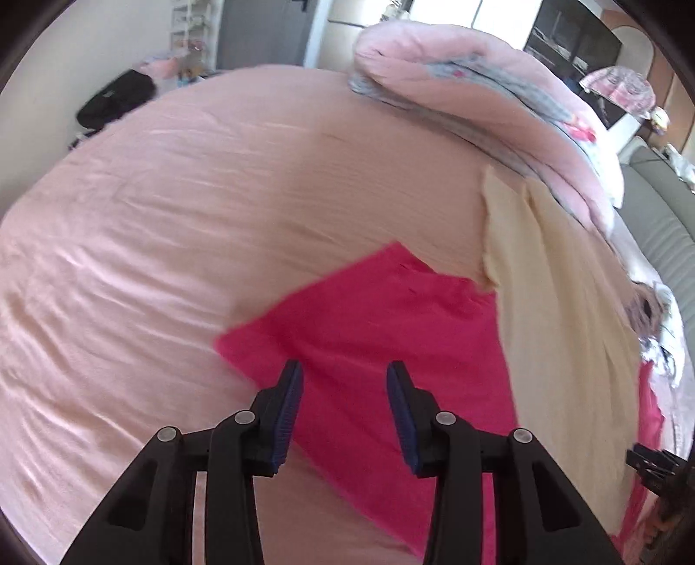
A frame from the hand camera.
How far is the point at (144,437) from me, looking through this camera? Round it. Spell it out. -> sixteen centimetres
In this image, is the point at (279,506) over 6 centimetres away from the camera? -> yes
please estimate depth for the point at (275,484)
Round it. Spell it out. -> sixteen centimetres
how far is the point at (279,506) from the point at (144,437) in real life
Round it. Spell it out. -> thirteen centimetres
